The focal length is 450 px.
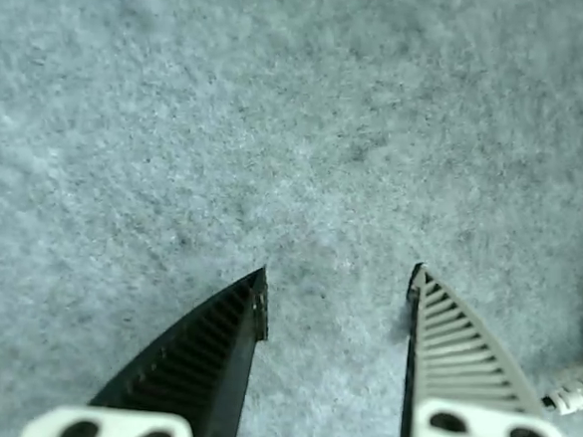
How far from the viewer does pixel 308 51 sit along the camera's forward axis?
130mm

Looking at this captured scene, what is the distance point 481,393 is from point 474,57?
103 mm

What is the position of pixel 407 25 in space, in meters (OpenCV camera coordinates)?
(0.034, -0.057, 0.134)

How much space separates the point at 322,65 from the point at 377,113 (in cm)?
2.2

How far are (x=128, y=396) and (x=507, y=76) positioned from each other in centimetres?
14.0

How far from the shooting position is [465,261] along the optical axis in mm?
157

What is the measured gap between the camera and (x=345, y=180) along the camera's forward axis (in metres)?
0.14

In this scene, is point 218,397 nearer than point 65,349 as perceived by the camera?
Yes

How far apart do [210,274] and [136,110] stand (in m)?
0.05

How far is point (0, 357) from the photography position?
13.2 cm

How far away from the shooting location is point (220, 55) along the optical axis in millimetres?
126

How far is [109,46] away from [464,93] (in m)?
0.10

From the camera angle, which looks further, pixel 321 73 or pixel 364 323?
pixel 364 323

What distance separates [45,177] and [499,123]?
0.14 meters

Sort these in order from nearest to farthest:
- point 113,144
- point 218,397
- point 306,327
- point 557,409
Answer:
point 218,397 → point 113,144 → point 306,327 → point 557,409

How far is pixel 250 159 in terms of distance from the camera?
13.4 centimetres

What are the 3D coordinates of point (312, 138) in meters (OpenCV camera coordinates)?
(0.006, -0.024, 0.136)

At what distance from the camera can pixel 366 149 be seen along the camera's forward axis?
14.0 centimetres

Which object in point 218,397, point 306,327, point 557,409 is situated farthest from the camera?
point 557,409

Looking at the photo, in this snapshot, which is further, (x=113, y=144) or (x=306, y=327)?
(x=306, y=327)

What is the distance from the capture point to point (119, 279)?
13.4 centimetres

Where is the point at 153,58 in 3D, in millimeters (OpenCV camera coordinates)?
(-37, -43, 123)

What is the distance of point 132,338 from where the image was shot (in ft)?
0.46
